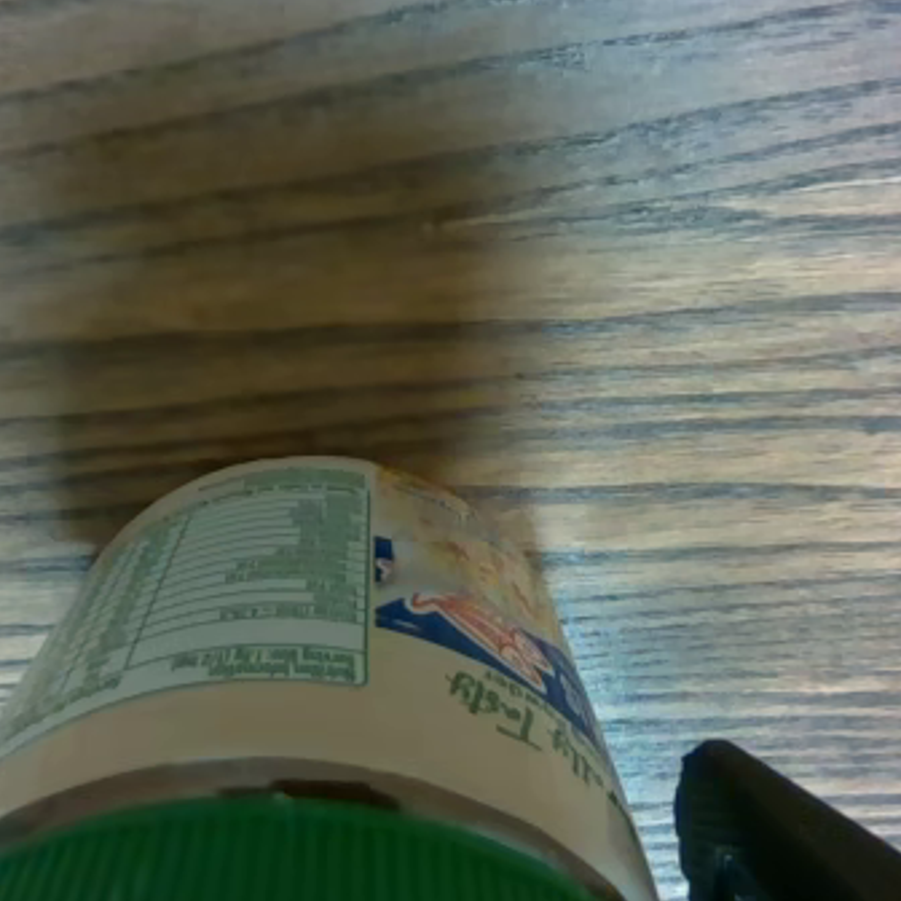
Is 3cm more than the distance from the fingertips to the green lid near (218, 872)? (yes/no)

no

